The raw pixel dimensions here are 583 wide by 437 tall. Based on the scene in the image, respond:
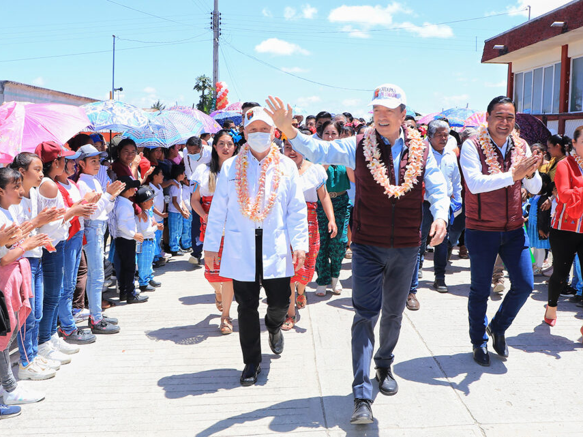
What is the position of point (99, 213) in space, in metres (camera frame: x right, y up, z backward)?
(-2.03, 0.05, -5.78)

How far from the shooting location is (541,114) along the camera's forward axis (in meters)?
17.8

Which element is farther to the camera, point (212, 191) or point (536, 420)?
point (212, 191)

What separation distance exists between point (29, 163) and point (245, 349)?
232 cm

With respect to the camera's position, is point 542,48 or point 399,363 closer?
point 399,363

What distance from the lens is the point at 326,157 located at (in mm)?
3892

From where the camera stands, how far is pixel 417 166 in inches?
154

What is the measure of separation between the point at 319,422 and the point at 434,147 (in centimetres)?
456

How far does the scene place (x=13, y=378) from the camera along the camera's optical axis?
427 cm

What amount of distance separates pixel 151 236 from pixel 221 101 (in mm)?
14811

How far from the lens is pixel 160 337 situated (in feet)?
19.0

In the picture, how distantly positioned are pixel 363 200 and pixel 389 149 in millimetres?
421

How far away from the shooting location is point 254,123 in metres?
4.44

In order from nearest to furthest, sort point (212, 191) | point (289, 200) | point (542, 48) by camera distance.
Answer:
point (289, 200) → point (212, 191) → point (542, 48)

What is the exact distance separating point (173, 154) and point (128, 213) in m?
3.39

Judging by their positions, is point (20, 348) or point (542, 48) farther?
point (542, 48)

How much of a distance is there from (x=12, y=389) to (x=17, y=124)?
2398 millimetres

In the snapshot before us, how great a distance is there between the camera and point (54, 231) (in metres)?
4.72

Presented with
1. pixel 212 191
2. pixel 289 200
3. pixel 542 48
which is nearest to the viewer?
pixel 289 200

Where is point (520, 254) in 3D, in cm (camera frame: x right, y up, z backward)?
(203, -32, -472)

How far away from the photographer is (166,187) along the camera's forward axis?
368 inches

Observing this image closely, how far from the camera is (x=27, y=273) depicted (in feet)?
14.1

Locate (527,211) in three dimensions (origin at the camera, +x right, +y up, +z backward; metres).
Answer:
(3.78, 0.11, -8.54)
